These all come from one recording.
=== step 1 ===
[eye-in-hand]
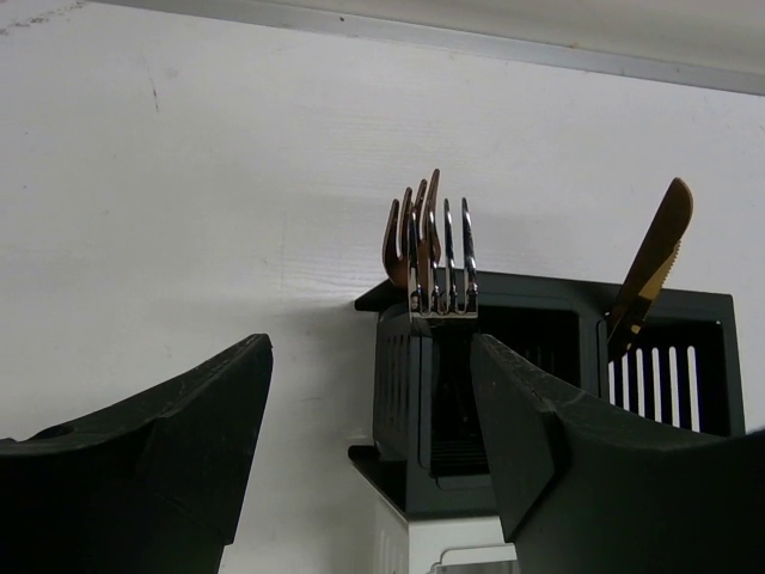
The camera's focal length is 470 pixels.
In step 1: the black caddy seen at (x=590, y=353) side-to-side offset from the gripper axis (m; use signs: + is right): 0.105
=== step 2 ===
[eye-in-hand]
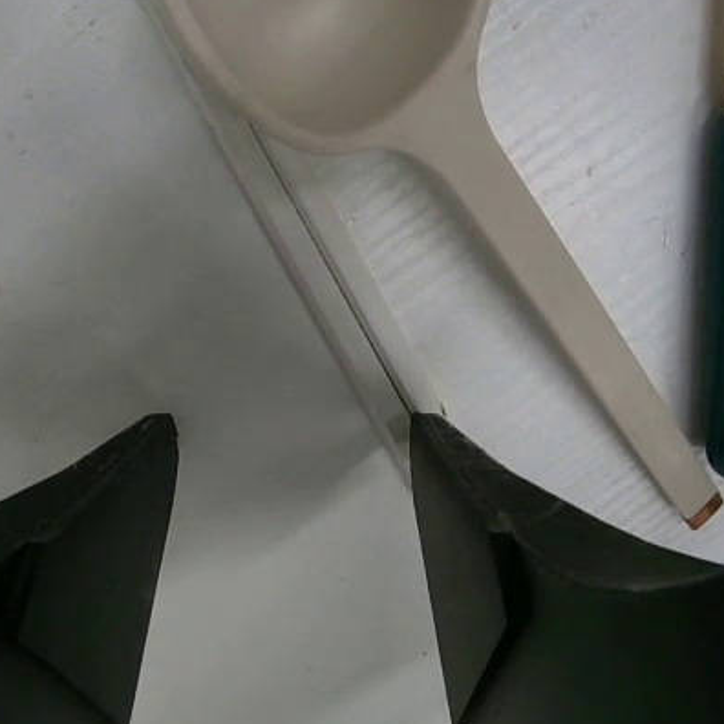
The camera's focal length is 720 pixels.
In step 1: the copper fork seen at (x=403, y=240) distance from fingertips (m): 0.043
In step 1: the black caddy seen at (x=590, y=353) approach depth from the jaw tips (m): 0.037
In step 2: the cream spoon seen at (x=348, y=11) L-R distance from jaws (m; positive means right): 0.011
